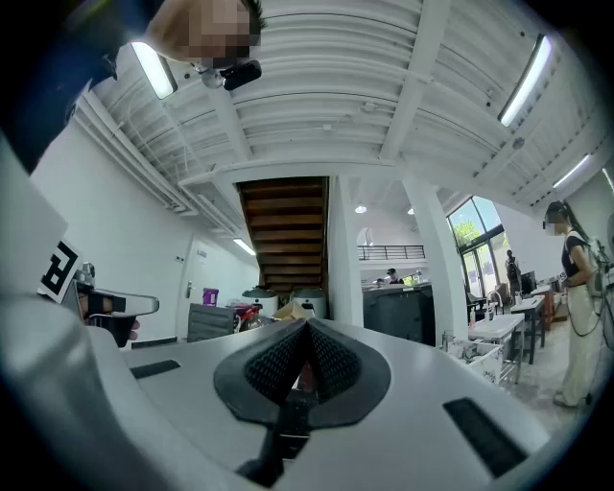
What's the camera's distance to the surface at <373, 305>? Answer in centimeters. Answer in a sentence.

The camera sees the surface at <373, 305> at a depth of 119 centimeters.

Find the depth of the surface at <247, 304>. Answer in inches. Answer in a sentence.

The surface at <247, 304> is at a depth of 55 inches.

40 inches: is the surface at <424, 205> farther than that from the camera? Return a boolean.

True

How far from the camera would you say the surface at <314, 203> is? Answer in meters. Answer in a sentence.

Measured from the camera, the surface at <314, 203> is 2.06 meters away.

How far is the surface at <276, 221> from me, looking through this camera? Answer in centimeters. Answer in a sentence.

The surface at <276, 221> has a depth from the camera of 223 centimeters.

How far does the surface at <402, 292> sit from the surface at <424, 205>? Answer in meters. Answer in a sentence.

Measured in 3D, the distance from the surface at <424, 205> to the surface at <402, 292> is 0.92 meters.

